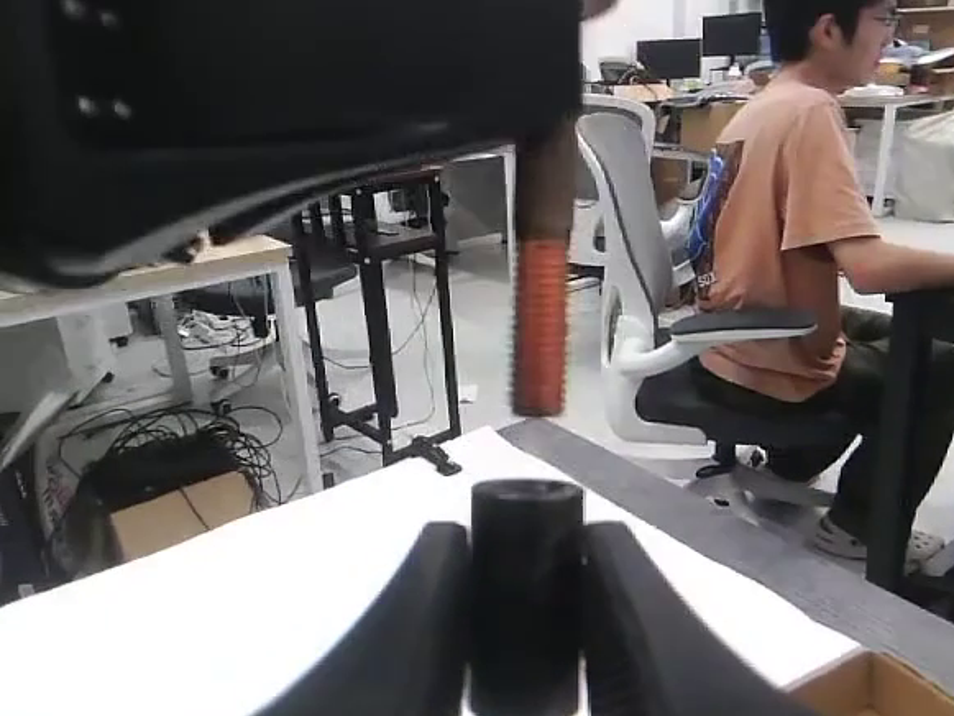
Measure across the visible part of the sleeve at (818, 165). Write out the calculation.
Actual size ≈ 22.5 cm
Edges: (809, 111), (831, 242)
Size in pixels = √((831 − 809)² + (242 − 111)²) = 133 px
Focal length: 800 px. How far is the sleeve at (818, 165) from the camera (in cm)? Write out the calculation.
Distance = focal length × actual size / size in pixels = 800 × 22.5 / 133 = 135.3 cm
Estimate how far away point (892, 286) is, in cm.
125.5
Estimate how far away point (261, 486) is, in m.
2.10
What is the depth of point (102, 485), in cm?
188.6
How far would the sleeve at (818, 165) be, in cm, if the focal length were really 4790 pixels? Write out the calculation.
Distance = focal length × actual size / size in pixels = 4790 × 22.5 / 133 = 810.3 cm
